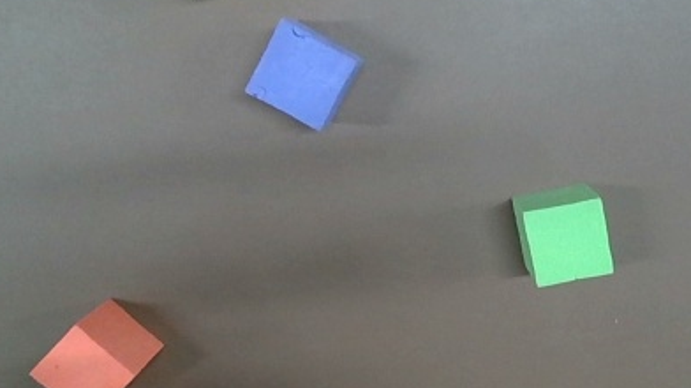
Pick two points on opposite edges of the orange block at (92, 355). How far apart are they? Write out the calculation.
True span ≈ 6.0 cm
Edges: (69, 333), (125, 386)
Apparent span = √((125 - 69)² + (386 - 333)²) = 77 px
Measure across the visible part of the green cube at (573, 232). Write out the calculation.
True span ≈ 6.2 cm
Edges: (521, 243), (604, 227)
Apparent span = √((604 - 521)² + (243 - 227)²) = 85 px
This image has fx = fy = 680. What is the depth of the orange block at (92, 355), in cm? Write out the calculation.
Depth = focal length × true span / apparent span = 680 × 6.0 / 77 = 53.0 cm
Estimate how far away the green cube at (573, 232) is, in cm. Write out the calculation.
Depth = focal length × true span / apparent span = 680 × 6.2 / 85 = 49.6 cm
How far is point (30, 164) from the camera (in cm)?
56.1
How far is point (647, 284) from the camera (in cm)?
57.1
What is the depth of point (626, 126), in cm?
54.6
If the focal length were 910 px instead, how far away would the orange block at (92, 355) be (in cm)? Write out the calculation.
Depth = focal length × true span / apparent span = 910 × 6.0 / 77 = 70.9 cm
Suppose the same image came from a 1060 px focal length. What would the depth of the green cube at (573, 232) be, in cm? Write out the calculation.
Depth = focal length × true span / apparent span = 1060 × 6.2 / 85 = 77.3 cm
